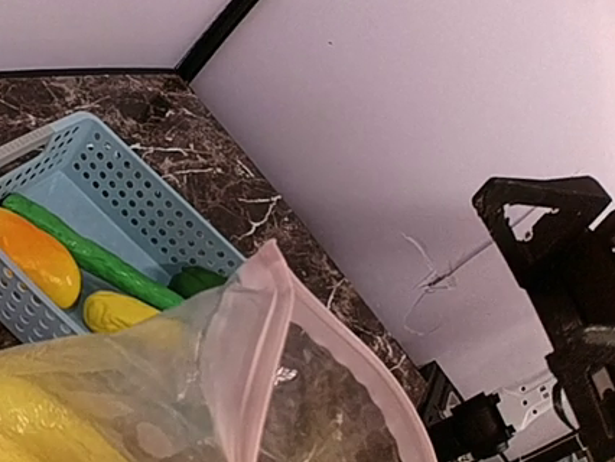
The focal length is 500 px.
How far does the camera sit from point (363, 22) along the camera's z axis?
30.96 inches

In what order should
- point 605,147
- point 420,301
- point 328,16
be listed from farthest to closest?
1. point 420,301
2. point 328,16
3. point 605,147

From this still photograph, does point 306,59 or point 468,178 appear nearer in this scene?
point 468,178

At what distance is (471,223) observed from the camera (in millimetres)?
798

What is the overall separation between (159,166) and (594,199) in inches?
21.78

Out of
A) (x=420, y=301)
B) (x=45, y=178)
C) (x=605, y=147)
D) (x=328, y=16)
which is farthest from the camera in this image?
(x=420, y=301)

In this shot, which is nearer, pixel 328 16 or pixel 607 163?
pixel 607 163

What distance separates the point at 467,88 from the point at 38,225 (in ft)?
2.134

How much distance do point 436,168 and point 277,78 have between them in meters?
0.324

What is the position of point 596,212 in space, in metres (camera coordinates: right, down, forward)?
(0.142, -0.009, 0.215)

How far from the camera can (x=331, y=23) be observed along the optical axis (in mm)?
807

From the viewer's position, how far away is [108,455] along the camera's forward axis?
22.9 cm

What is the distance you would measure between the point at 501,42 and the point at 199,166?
51.2 centimetres

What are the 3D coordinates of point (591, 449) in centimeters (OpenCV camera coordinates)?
(11.7, 8.5, 16.4)

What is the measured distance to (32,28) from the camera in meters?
0.526

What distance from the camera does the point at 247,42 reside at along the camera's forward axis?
2.873 ft

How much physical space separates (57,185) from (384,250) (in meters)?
0.566

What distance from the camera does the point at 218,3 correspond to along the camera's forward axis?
2.675 feet

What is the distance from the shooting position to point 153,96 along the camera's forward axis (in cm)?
74.5

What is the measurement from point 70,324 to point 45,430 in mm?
101

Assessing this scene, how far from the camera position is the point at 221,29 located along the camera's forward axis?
86.2cm

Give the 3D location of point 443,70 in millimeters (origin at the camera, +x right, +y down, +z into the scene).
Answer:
(226, -258, 758)

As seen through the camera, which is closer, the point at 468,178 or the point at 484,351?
the point at 468,178
